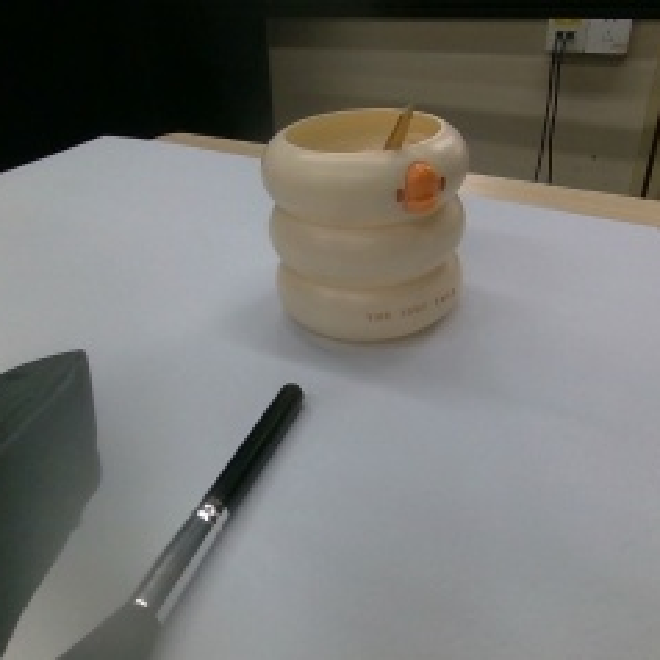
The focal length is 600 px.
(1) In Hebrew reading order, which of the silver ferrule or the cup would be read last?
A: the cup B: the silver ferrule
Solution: B
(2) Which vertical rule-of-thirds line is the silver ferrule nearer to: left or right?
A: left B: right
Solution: A
